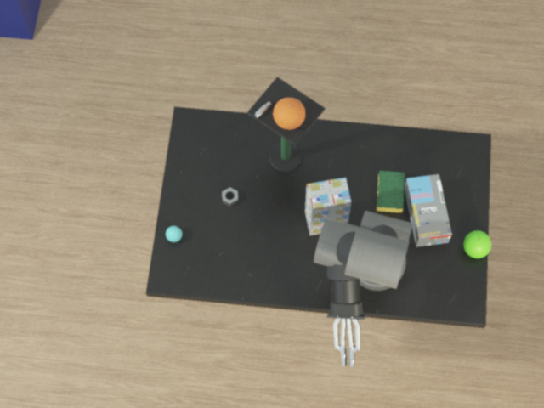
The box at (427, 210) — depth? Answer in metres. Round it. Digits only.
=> 2.7
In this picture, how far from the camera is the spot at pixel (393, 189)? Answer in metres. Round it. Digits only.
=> 2.8
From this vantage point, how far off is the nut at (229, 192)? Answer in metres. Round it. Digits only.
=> 2.8
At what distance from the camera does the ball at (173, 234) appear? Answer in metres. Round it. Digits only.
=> 2.7
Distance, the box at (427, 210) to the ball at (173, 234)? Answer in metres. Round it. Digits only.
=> 0.6
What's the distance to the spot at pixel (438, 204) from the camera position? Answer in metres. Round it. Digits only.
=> 2.7
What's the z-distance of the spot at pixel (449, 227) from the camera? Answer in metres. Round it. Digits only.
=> 2.7
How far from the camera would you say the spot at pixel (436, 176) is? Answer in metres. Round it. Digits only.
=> 2.8
